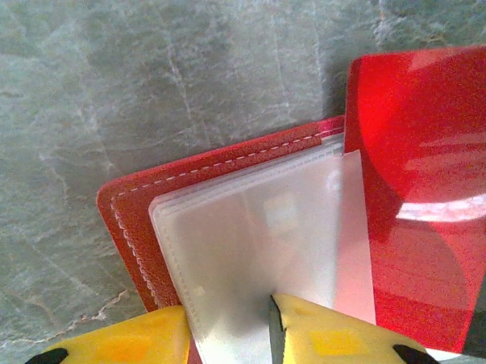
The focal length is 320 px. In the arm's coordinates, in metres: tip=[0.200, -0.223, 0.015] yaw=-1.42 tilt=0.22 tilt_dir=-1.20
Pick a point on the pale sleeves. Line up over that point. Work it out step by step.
Pale sleeves: pixel (252, 234)
Spot straight below the gripper: (228, 311)
Gap right in the image ≈ 0.006 m
Gap up in the image ≈ 0.027 m
Image right, in the arm's axes = (cos(yaw), sin(yaw)) = (cos(-1.42), sin(-1.42)) = (0.150, -0.989)
Image up, in the arm's axes = (-sin(yaw), cos(yaw)) = (0.989, 0.150)
Move = gap right * image right + gap up * image up = 0.006 * (0.150, -0.989) + 0.027 * (0.989, 0.150) = (0.028, -0.002) m
Target = tip + move = (0.200, -0.223) + (0.028, -0.002) = (0.228, -0.225) m
Length of the move = sqrt(0.028^2 + (-0.002)^2) = 0.028 m
Lined up before moving (within 0.02 m)? 0.028 >= 0.02, so no
